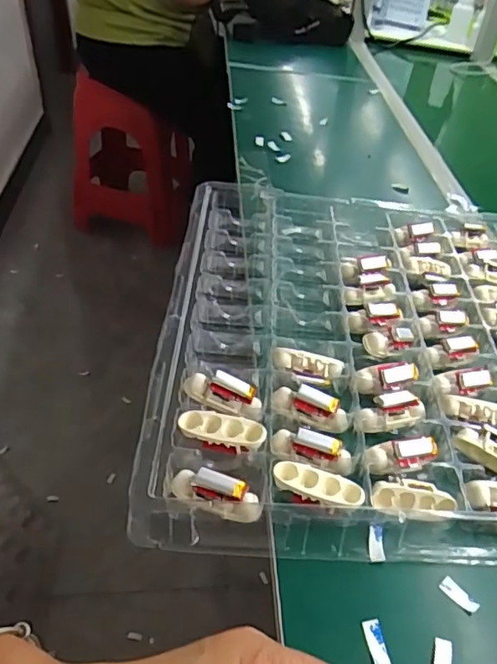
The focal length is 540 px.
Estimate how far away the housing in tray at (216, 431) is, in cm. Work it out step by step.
Edge pixels: (176, 422), (266, 441)
True size ≈ 6.9 cm
Size in pixels = sqrt((266 - 176)^2 + (441 - 422)^2) = 92 px
Distance from the camera = focal length * true size / size in pixels = 540 * 6.9 / 92 = 40.5 cm
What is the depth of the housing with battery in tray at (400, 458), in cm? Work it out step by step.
Edge pixels: (362, 461), (438, 451)
True size ≈ 5.8 cm
Size in pixels = sqrt((438 - 362)^2 + (461 - 451)^2) = 77 px
Distance from the camera = focal length * true size / size in pixels = 540 * 5.8 / 77 = 40.7 cm
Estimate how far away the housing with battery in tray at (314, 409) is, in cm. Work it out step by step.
Edge pixels: (273, 392), (349, 424)
True size ≈ 6.7 cm
Size in pixels = sqrt((349 - 273)^2 + (424 - 392)^2) = 82 px
Distance from the camera = focal length * true size / size in pixels = 540 * 6.7 / 82 = 44.1 cm
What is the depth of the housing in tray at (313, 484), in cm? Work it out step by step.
Edge pixels: (272, 470), (364, 502)
True size ≈ 6.9 cm
Size in pixels = sqrt((364 - 272)^2 + (502 - 470)^2) = 97 px
Distance from the camera = focal length * true size / size in pixels = 540 * 6.9 / 97 = 38.4 cm
